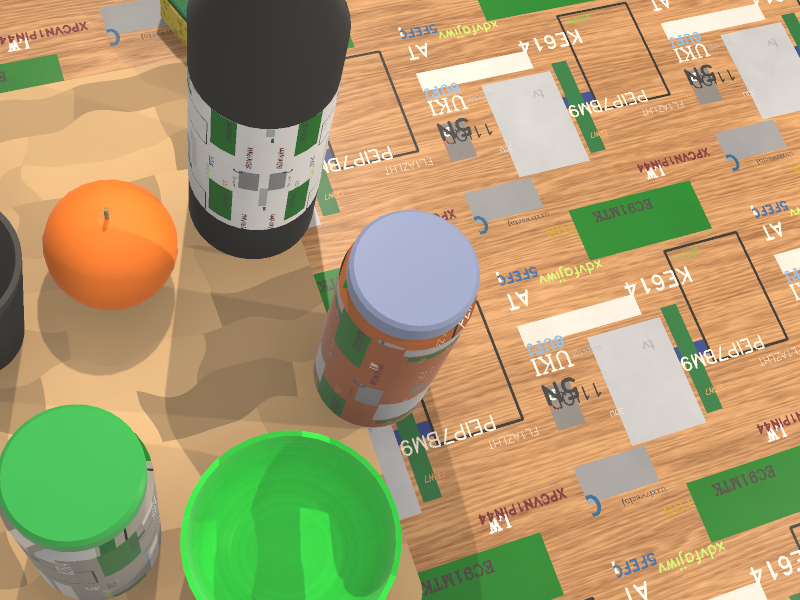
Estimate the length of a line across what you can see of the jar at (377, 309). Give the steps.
True size ≈ 6.5 cm
Endpoints: (336, 285), (449, 352)
Size in pixels = √((449 - 336)² + (352 - 285)²) = 131 px
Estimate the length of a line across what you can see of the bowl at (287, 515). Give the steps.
True size ≈ 11.0 cm
Endpoints: (184, 515), (398, 515)
Size in pixels = 398 - 184 = 214 px
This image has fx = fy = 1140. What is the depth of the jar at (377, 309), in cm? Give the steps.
Distance = focal length · true size / size in pixels = 1140 · 6.5 / 131 = 56.6 cm
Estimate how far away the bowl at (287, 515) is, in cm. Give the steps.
Distance = focal length · true size / size in pixels = 1140 · 11.0 / 214 = 58.6 cm
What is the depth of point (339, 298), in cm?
53.9
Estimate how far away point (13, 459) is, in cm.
47.3
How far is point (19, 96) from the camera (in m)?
0.698
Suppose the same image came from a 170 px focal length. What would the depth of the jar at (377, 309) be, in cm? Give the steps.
Distance = focal length · true size / size in pixels = 170 · 6.5 / 131 = 8.4 cm
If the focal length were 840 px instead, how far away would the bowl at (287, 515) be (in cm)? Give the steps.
Distance = focal length · true size / size in pixels = 840 · 11.0 / 214 = 43.2 cm
